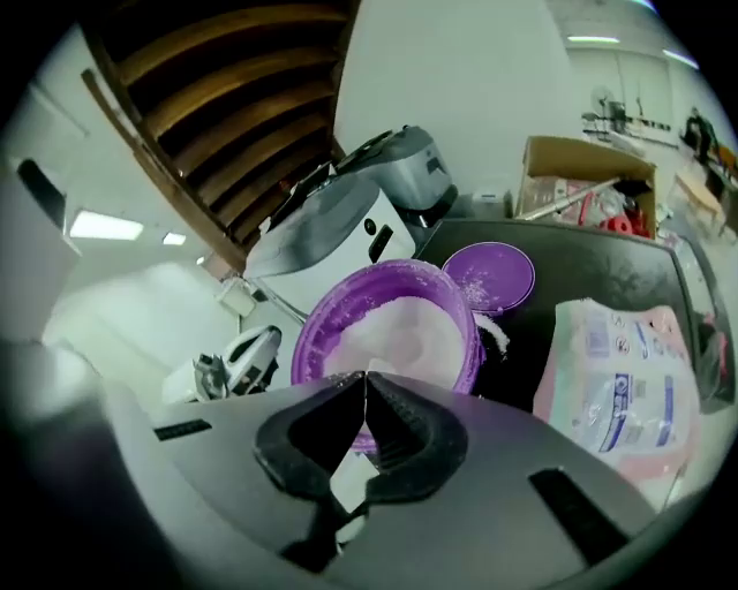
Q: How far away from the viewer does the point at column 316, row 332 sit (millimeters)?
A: 189 mm
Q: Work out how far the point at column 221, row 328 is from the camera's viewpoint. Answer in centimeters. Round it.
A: 252 cm
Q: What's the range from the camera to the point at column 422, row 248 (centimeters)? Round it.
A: 42 cm
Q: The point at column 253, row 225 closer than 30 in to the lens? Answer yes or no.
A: no
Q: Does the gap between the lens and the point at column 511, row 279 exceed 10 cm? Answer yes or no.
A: yes
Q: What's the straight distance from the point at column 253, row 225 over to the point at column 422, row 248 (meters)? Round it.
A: 1.53 m
